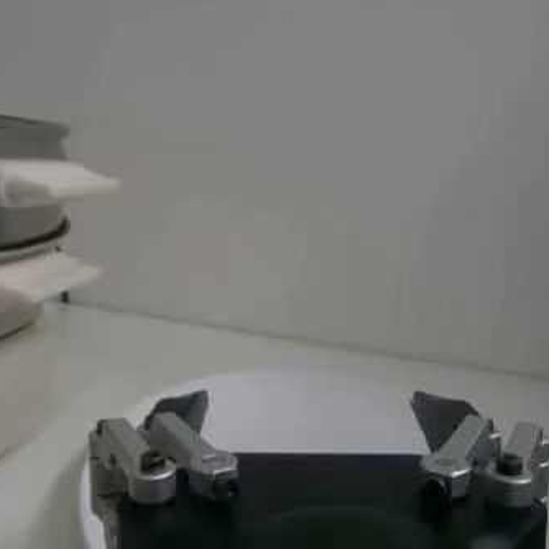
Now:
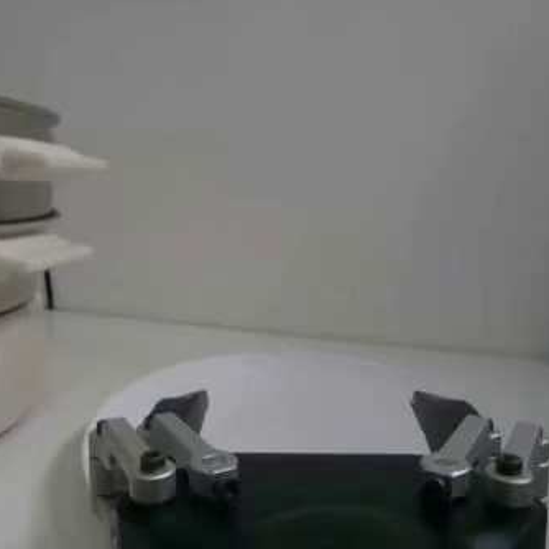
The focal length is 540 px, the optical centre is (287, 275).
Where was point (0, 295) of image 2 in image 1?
[5, 320]
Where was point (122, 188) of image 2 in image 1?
[139, 186]
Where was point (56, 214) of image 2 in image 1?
[66, 228]
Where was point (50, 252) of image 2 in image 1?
[55, 278]
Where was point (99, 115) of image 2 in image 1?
[118, 112]
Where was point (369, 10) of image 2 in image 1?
[401, 15]
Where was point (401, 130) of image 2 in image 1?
[428, 142]
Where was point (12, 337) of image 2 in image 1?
[17, 358]
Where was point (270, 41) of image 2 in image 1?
[296, 43]
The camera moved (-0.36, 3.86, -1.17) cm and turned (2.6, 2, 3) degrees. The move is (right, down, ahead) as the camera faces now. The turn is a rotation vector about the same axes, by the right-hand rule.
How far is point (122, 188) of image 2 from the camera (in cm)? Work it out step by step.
Same point in image 1: (139, 186)
Lens distortion: small
Corrected for the turn = (139, 186) rotated by (-2.6, -2, -3) degrees = (116, 219)
Disparity in y = 219 - 188 = 31 px
Pixels from centre = 219 - 275 = -56 px
Depth = (focal length * move down - pixels from centre * move ahead) / disparity = (540 * 3.86 - (-56) * (-1.17)) / 31 = (2084.4 - 65.52) / 31 = 2018.88 / 31 = 65.1 cm
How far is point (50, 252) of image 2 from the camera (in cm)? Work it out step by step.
Same point in image 1: (55, 278)
Lens distortion: small
Corrected for the turn = (55, 278) rotated by (-2.6, -2, -3) degrees = (33, 316)
Disparity in y = 316 - 252 = 64 px
Pixels from centre = 316 - 275 = 41 px
Depth = (focal length * move down - pixels from centre * move ahead) / disparity = (540 * 3.86 - 41 * (-1.17)) / 64 = (2084.4 - (-47.97)) / 64 = 2132.37 / 64 = 33.3 cm
